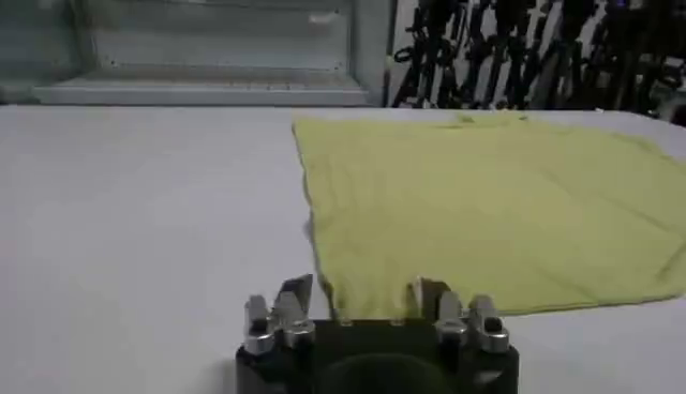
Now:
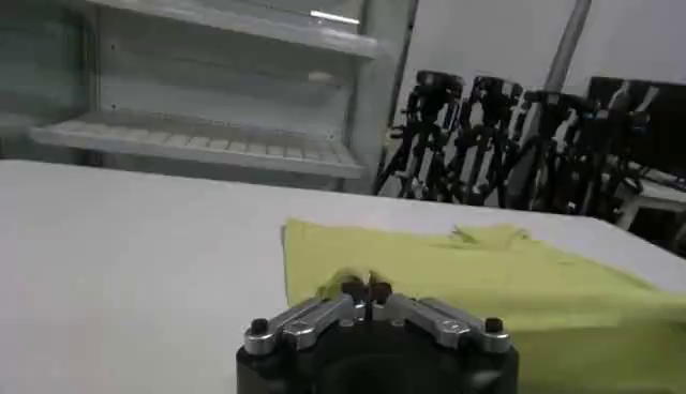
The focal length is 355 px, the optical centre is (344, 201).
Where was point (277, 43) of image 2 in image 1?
out of view
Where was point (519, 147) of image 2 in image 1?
[539, 56]
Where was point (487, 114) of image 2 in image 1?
[500, 21]
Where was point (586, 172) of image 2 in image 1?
[616, 71]
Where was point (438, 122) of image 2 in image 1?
[447, 36]
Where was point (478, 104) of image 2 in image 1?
[490, 11]
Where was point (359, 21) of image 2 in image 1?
out of view
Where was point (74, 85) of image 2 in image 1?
[69, 43]
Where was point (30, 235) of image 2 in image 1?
[28, 159]
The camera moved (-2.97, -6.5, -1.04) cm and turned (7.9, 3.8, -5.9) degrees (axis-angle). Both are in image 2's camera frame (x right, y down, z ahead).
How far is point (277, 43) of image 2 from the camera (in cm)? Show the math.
Same point in image 1: out of view, so can't triangulate
Depth ≈ 130.0 cm
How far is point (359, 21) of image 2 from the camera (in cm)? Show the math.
Same point in image 1: out of view, so can't triangulate
Depth ≈ 134.6 cm
